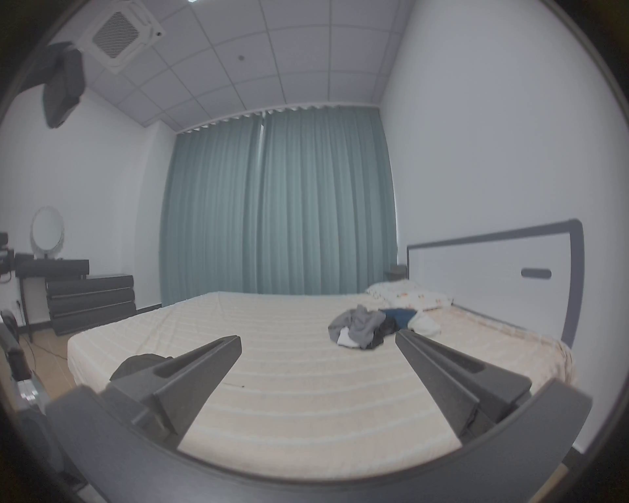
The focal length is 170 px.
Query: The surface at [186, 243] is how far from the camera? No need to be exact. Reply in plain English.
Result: Roughly 2.0 m.
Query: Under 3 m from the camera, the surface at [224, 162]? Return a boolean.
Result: True
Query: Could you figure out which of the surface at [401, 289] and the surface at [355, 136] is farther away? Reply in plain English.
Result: It's the surface at [355, 136].
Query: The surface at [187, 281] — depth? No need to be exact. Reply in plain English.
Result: 2.0 m from the camera.
